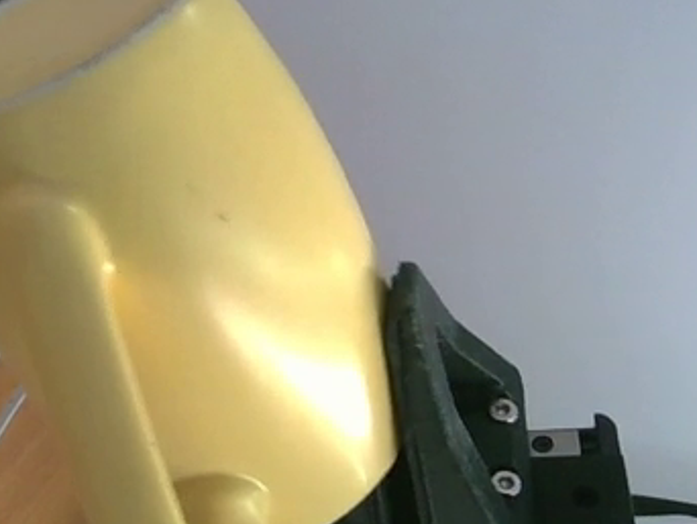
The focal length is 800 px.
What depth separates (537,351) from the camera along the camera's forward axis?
2.687 feet

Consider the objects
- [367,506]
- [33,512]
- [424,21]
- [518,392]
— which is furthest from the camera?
[424,21]

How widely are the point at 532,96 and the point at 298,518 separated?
632 millimetres

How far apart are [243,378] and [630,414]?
2.513ft

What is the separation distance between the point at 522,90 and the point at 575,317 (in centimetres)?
22.5

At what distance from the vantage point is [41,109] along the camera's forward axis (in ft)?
0.359

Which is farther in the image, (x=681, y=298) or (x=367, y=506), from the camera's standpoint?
(x=681, y=298)

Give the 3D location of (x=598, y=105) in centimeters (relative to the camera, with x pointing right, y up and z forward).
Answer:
(21.3, 13.4, 72.3)

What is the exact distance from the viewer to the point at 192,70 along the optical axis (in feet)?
0.393

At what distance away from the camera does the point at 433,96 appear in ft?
2.455

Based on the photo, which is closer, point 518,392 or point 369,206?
point 518,392

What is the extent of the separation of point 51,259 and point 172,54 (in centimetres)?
3.5

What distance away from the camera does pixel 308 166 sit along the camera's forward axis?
0.461 ft

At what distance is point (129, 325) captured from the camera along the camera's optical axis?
12.2 centimetres

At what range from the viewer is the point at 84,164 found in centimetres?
11.2

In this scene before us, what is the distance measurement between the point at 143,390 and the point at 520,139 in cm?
65.8

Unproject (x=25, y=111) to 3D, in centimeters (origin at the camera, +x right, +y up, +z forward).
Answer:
(-4.5, 2.1, 10.9)

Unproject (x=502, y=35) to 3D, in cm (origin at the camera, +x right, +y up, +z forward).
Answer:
(13.1, 19.4, 71.8)

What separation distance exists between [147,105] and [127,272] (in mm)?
25

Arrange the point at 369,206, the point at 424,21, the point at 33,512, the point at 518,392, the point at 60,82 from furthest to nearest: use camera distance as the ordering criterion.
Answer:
1. the point at 369,206
2. the point at 424,21
3. the point at 33,512
4. the point at 518,392
5. the point at 60,82

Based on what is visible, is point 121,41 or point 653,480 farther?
point 653,480

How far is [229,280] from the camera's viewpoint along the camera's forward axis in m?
0.126

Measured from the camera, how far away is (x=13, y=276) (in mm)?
113
